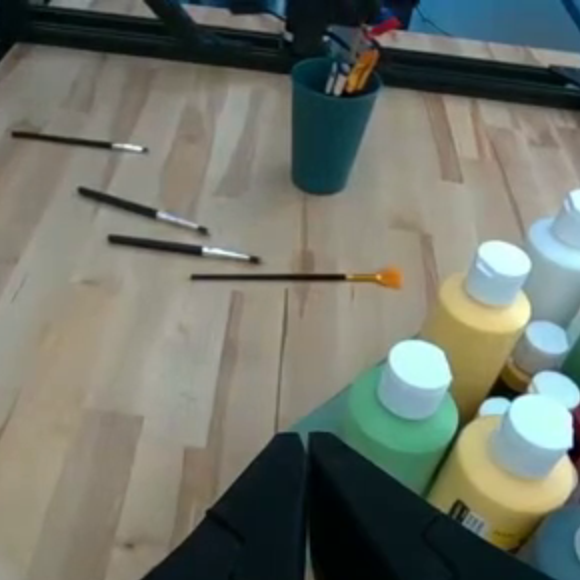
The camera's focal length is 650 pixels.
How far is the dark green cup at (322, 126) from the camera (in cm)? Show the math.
Real size ≈ 6.6 cm
Opposite edges: (293, 126), (367, 126)
Size in pixels = 367 - 293 = 74 px
Distance from the camera = focal length × real size / size in pixels = 650 × 6.6 / 74 = 58.0 cm
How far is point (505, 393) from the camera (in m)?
0.397
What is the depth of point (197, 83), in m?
0.768
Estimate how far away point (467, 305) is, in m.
0.332
